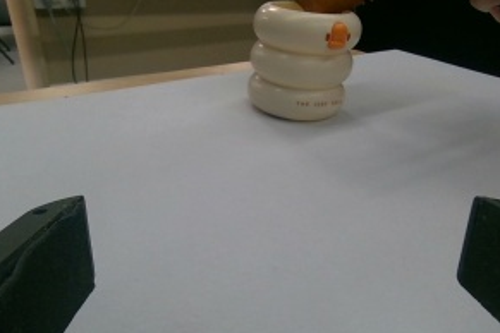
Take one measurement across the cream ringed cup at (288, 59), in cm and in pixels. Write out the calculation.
Actual size ~ 9.9 cm
Edge pixels: (251, 52), (350, 71)
Size in the image = sqrt((350 - 251)**2 + (71 - 52)**2) = 101 px
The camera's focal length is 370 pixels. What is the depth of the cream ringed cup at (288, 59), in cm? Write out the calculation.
Depth = focal length * actual size / size in the image = 370 * 9.9 / 101 = 36.3 cm
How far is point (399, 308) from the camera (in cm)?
19.0
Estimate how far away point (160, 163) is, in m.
0.294
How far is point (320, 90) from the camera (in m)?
0.361
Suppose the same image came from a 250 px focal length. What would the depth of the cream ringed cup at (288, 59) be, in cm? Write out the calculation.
Depth = focal length * actual size / size in the image = 250 * 9.9 / 101 = 24.5 cm
